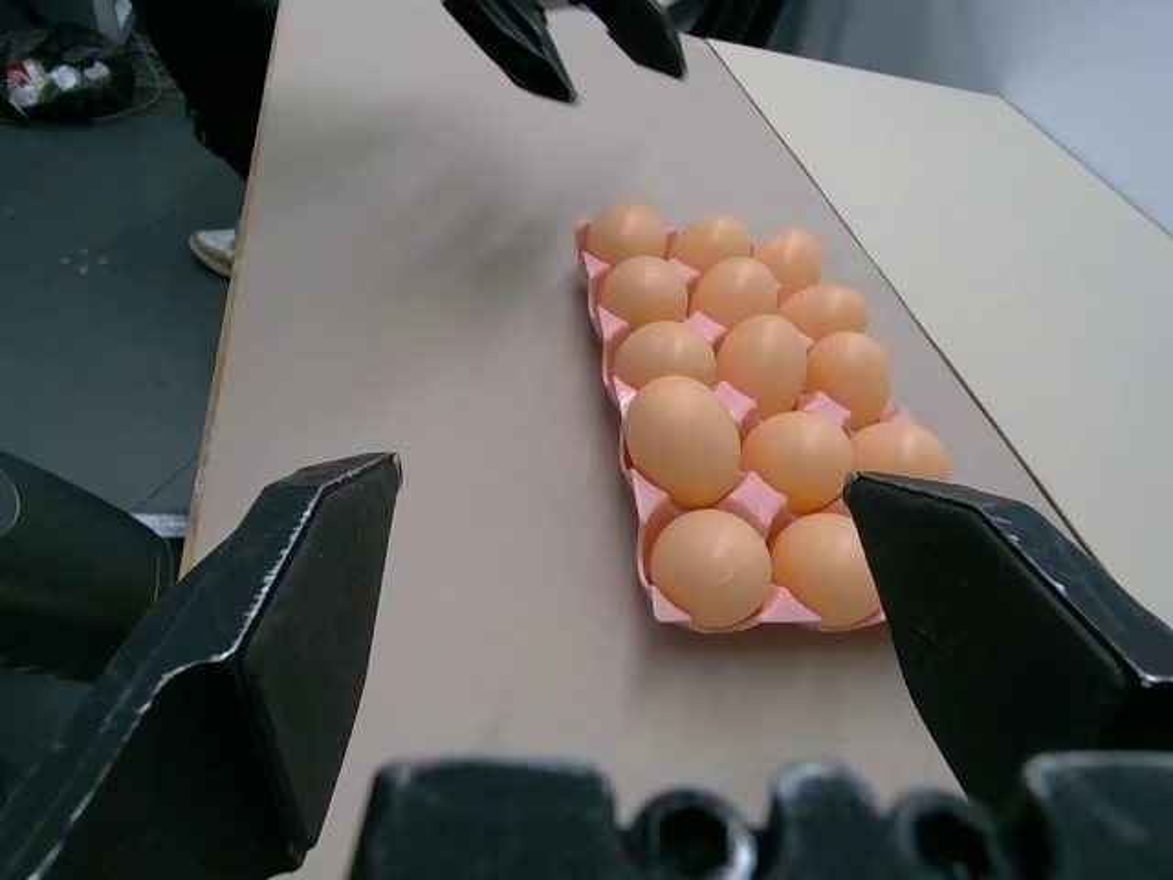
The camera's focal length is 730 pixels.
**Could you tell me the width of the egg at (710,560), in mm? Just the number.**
39

